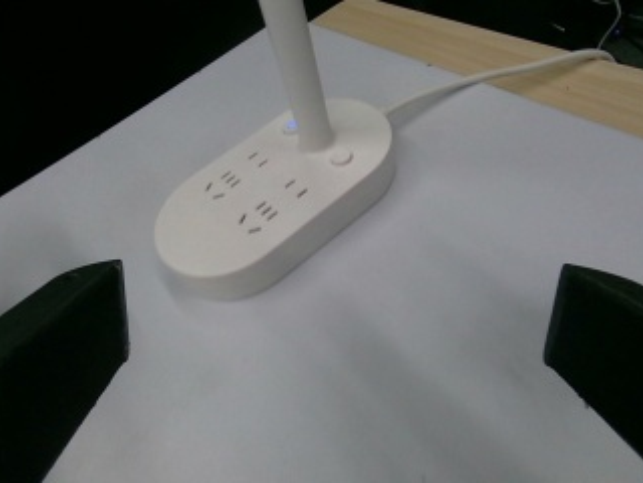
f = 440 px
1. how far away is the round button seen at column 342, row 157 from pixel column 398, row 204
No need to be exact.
~5 cm
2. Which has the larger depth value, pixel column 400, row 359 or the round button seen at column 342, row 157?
the round button seen at column 342, row 157
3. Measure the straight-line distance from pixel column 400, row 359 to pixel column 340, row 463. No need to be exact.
~6 cm
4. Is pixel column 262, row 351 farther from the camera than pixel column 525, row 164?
no
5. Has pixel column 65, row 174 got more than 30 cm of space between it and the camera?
yes
